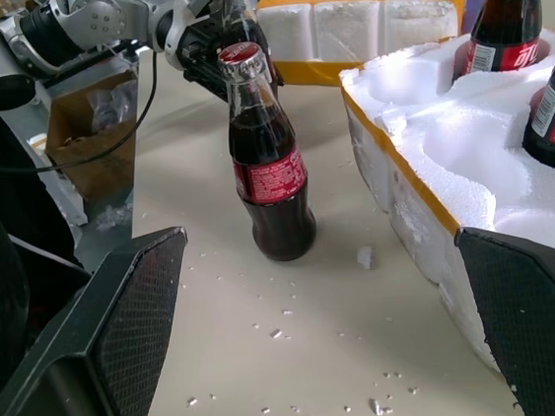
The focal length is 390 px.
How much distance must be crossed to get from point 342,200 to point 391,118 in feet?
0.389

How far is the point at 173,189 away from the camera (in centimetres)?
43.8

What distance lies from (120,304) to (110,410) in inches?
0.66

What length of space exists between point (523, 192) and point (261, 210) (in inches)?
6.88

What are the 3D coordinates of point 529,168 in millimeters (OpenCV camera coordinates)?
(168, -27, 264)

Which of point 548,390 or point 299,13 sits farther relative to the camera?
point 299,13

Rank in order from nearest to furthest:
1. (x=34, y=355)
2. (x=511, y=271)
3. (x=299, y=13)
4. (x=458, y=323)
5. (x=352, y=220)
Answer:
(x=34, y=355), (x=511, y=271), (x=458, y=323), (x=352, y=220), (x=299, y=13)

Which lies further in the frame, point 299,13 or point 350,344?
point 299,13

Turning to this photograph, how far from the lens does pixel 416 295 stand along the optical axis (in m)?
0.295

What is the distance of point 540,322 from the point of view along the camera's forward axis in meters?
0.069

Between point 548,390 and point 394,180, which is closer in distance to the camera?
point 548,390

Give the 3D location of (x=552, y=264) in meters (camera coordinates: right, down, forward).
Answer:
(0.049, 0.010, 0.071)

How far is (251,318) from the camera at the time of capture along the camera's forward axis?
0.311 m

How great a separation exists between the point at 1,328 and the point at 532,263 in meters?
0.343

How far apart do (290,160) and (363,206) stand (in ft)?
0.379

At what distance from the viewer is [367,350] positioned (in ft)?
0.907

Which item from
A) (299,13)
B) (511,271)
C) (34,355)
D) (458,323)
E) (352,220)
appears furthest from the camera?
(299,13)

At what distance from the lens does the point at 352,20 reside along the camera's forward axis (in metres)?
0.448

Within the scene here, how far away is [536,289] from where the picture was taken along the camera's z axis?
71 mm

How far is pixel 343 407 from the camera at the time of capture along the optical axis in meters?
0.254

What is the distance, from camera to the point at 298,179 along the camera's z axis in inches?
11.51

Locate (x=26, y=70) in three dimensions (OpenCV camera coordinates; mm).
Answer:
(-264, -145, 400)

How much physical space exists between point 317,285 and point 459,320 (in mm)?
107
